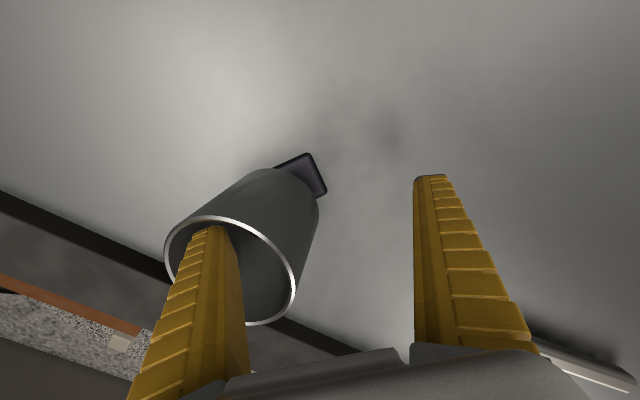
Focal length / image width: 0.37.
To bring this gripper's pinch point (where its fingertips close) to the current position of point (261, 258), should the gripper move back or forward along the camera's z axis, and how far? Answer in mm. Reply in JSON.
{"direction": "forward", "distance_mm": 74}

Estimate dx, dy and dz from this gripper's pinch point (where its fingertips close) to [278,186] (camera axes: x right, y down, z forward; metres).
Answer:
(-0.032, -0.023, 0.028)

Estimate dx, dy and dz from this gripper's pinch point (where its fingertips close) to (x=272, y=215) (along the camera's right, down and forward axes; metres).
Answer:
(-0.031, -0.003, -0.005)

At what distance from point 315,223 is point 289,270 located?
0.073 meters

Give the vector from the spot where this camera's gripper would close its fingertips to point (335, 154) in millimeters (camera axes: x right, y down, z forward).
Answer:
(14, -55, 71)

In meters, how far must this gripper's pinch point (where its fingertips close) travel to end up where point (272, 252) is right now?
0.103

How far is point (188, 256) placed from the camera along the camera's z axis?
0.418ft

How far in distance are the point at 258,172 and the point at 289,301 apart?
0.356 feet

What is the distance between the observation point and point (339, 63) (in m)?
0.212

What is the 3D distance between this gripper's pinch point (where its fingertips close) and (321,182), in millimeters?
77

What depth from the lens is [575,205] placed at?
26.3 cm

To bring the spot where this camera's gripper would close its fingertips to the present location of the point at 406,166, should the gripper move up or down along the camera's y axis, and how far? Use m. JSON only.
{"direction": "up", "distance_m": 0.045}

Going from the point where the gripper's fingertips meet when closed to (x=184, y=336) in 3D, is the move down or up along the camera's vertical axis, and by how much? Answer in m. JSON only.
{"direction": "down", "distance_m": 0.028}

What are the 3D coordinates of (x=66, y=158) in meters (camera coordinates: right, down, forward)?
(-0.234, -0.038, 0.235)

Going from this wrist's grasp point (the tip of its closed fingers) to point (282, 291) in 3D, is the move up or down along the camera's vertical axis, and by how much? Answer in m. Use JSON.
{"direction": "down", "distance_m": 0.057}

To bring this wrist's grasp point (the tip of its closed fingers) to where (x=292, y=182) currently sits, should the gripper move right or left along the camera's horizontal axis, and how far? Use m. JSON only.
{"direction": "left", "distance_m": 0.023}

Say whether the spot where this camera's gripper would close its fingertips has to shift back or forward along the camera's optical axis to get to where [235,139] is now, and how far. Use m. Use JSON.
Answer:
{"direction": "forward", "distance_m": 0.064}

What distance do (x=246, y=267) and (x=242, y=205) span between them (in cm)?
9.1

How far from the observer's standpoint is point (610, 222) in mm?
270

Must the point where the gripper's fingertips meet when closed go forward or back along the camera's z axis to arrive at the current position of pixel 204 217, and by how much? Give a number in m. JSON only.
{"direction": "back", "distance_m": 0.022}
